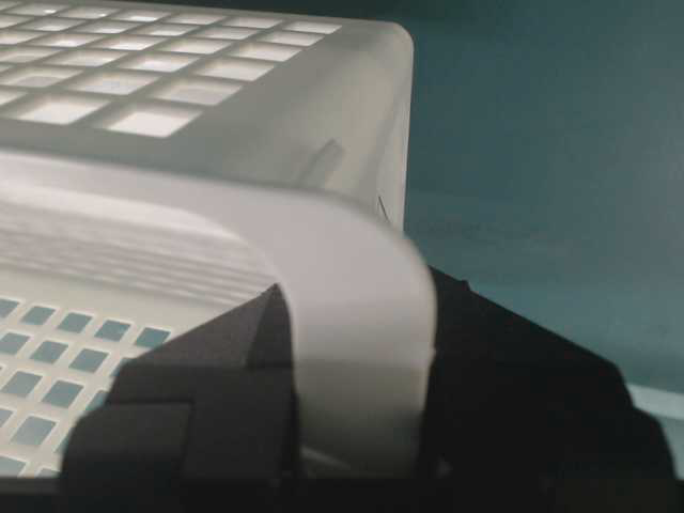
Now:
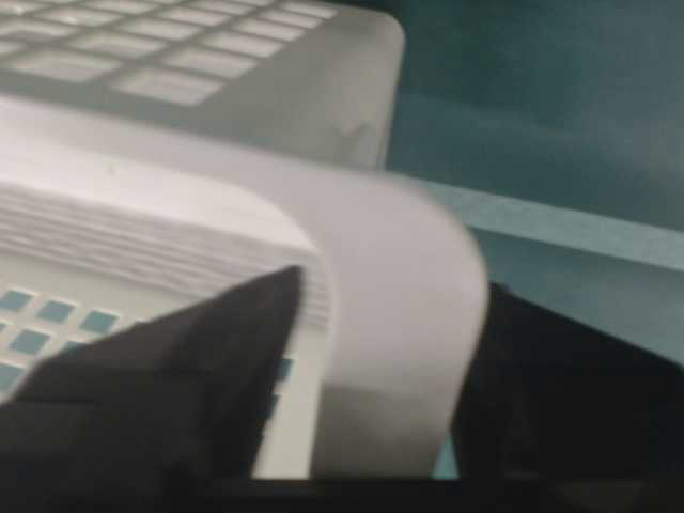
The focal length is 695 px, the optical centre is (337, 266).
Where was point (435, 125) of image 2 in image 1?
hidden
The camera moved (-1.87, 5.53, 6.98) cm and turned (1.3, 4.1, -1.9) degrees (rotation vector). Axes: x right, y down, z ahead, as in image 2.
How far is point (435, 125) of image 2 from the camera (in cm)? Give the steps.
Match in image 1: hidden, so can't triangulate
Estimated depth ≈ 19.4 cm
